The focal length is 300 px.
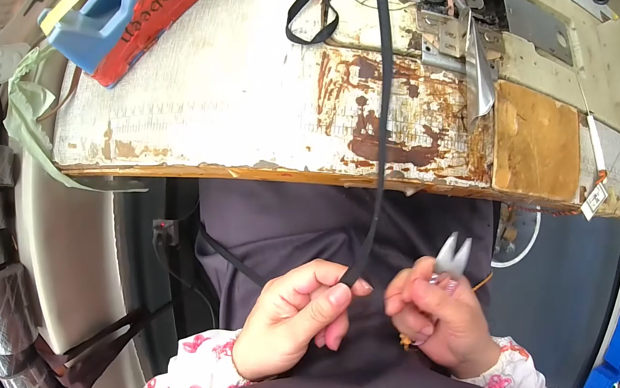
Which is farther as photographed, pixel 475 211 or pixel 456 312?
pixel 475 211

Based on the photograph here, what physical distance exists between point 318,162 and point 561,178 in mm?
238

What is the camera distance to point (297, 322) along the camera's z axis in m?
0.180

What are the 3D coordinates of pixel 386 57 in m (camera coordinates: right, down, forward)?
(0.057, -0.108, 0.207)

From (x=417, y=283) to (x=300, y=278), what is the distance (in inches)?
3.22

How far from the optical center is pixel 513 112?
0.209 m

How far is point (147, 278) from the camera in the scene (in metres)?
0.962

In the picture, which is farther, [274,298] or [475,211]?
[475,211]

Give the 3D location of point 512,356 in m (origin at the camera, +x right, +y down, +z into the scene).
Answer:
(0.182, 0.146, 0.190)

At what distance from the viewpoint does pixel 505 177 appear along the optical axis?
0.690 ft

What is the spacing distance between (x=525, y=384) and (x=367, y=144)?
10.91 inches

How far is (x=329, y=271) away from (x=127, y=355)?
38.2 cm

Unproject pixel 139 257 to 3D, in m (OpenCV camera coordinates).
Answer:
(-0.646, 0.219, 0.950)

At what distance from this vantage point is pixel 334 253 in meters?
0.351

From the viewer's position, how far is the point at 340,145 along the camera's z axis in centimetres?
21.7

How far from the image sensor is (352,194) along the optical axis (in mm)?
416

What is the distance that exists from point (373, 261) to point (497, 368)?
19.8 cm

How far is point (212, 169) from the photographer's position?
0.725 feet

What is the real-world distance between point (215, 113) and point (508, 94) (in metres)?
0.250

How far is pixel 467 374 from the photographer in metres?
0.198
